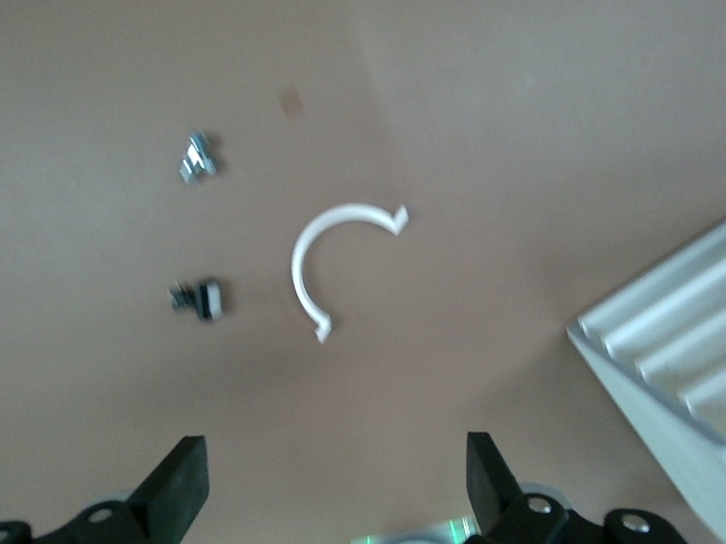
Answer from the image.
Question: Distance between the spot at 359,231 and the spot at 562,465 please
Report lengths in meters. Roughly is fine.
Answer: 0.45

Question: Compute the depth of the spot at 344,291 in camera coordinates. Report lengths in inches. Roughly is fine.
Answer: 23

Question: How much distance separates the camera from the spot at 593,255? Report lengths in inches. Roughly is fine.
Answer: 22

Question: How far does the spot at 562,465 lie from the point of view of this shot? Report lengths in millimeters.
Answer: 630

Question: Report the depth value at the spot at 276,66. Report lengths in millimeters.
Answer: 516

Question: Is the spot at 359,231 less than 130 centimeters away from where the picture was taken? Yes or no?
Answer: yes

